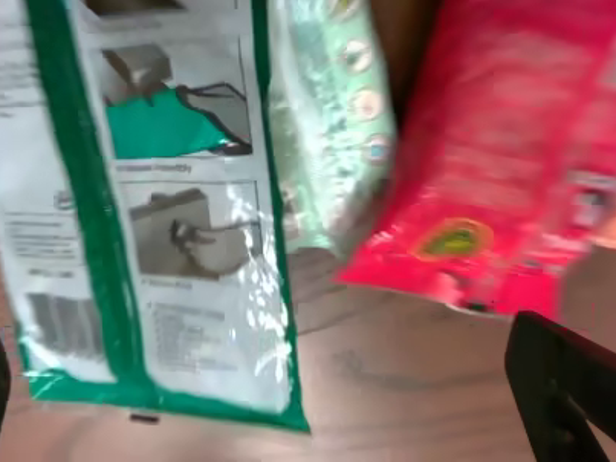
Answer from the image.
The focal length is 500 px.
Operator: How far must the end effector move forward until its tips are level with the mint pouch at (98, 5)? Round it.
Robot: 10 cm.
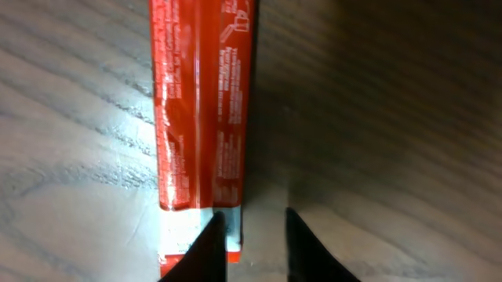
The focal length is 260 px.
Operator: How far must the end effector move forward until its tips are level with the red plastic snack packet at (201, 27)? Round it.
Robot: 1 cm.
